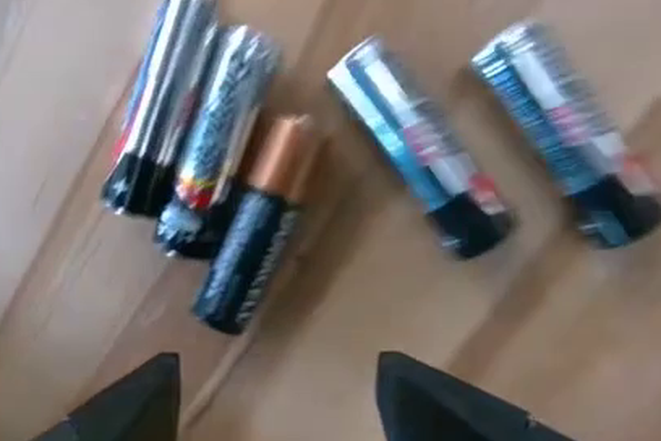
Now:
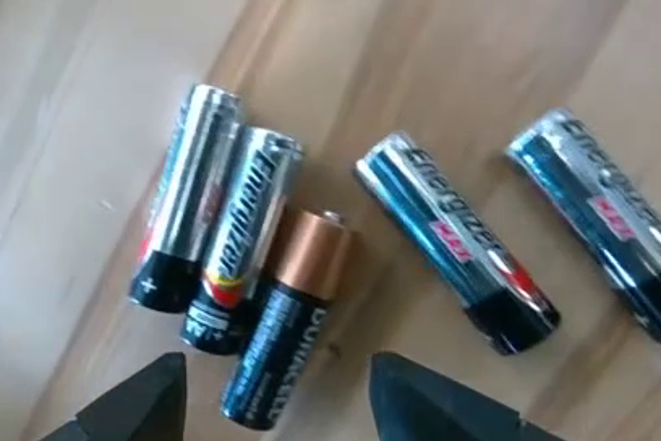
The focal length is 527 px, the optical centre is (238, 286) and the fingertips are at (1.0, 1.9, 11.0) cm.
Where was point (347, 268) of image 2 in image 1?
[317, 173]
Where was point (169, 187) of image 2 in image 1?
[144, 88]
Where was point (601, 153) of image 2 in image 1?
[563, 61]
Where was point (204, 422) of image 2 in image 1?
[174, 328]
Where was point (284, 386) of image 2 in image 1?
[253, 290]
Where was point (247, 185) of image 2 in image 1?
[221, 88]
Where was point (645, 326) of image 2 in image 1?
[589, 232]
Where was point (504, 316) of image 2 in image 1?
[462, 219]
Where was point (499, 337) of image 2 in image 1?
[455, 242]
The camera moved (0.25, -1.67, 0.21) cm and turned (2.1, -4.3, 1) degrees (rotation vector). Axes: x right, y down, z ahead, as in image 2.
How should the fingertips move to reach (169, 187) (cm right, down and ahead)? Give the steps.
Match in image 1: (144, 88)
Lens distortion: small
Corrected for the turn = (144, 88) rotated by (-2.1, 4.3, -1) degrees = (182, 113)
Shift in y = 113 - 187 = -74 px
Pixels from centre = 113 - 286 = -173 px
Depth = (focal length * move down - pixels from centre * move ahead) / shift = (527 * (-1.67) - (-173) * 0.21) / (-74) = (-880.09 - (-36.33)) / (-74) = -843.76 / (-74) = 11.4 cm
Right of the camera = (x - centre x) * depth / focal length = (169 - 238) * 11.4 / 527 = -1.5 cm
Down from the camera = (y - centre y) * depth / focal length = (187 - 286) * 11.4 / 527 = -2.1 cm
From the fingertips = (right, down, depth) - fingertips = (-1.5, -2.1, 11.4) - (1.0, 1.9, 11.0) = (-2.5, -4.0, 0.4) cm
Is that point where the fingertips would close? no
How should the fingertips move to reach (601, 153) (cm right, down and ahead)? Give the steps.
Match in image 1: (563, 61)
Lens distortion: small
Corrected for the turn = (563, 61) rotated by (-2.1, 4.3, -1) degrees = (611, 67)
Shift in y = 67 - 153 = -86 px
Pixels from centre = 67 - 286 = -219 px
Depth = (focal length * move down - pixels from centre * move ahead) / shift = (527 * (-1.67) - (-219) * 0.21) / (-86) = (-880.09 - (-45.99)) / (-86) = -834.1 / (-86) = 9.7 cm
Right of the camera = (x - centre x) * depth / focal length = (601 - 238) * 9.7 / 527 = 6.7 cm
Down from the camera = (y - centre y) * depth / focal length = (153 - 286) * 9.7 / 527 = -2.4 cm
From the fingertips = (right, down, depth) - fingertips = (6.7, -2.4, 9.7) - (1.0, 1.9, 11.0) = (5.7, -4.3, -1.3) cm
Is that point where the fingertips would close? no
